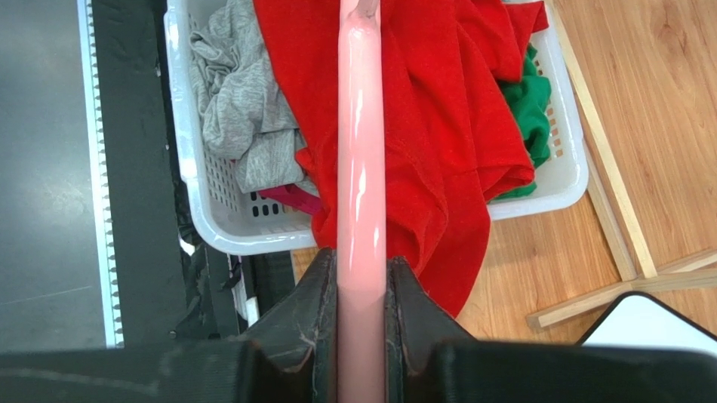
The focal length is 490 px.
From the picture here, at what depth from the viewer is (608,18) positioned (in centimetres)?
63.2

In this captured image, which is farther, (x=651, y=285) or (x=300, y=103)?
(x=651, y=285)

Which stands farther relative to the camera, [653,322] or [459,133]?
[653,322]

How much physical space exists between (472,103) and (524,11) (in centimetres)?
12.3

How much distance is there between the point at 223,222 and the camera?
0.39 meters

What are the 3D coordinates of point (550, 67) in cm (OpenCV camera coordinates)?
(18.3, -12.8, 46.1)

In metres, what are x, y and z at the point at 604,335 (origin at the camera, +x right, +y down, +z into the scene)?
(0.250, 0.136, 0.483)

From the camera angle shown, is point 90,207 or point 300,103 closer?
point 300,103

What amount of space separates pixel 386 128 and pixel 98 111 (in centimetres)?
27.9

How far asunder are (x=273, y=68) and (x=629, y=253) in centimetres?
42.2

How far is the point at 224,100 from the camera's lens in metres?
0.37

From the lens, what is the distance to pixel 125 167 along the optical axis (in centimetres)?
44.7

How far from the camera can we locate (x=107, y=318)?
415 mm

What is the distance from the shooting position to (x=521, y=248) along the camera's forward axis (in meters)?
0.52

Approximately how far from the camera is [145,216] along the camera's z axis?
0.44 m

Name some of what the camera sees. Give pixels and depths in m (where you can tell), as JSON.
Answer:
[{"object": "shirt", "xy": [435, 78], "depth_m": 0.379}, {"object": "hanger", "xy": [360, 168]}]

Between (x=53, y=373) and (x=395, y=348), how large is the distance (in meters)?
0.06

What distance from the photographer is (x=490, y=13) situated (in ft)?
1.45
